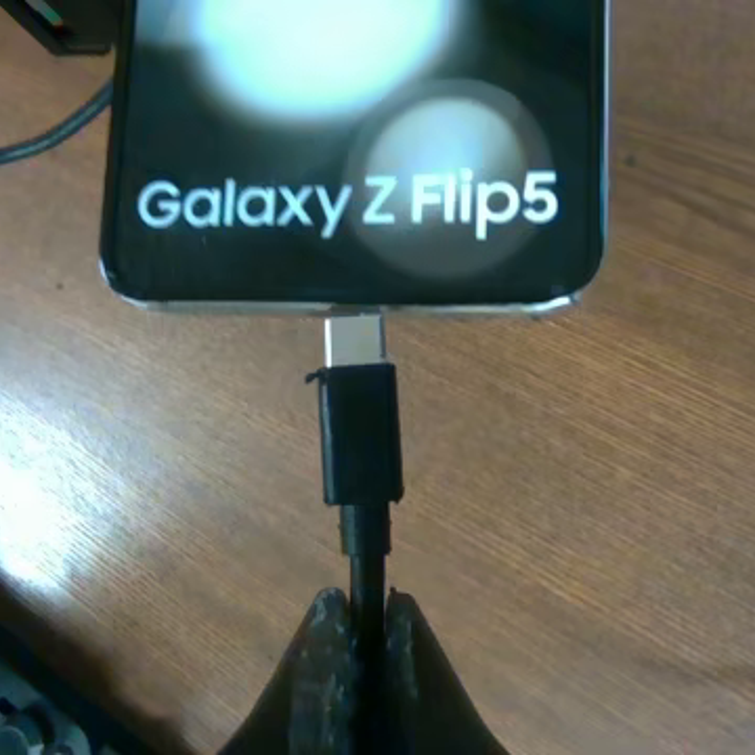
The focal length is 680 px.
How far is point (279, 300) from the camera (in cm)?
8.3
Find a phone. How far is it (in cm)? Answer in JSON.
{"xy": [355, 158], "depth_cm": 8.2}
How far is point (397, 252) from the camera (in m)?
0.08
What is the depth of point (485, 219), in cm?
8.1
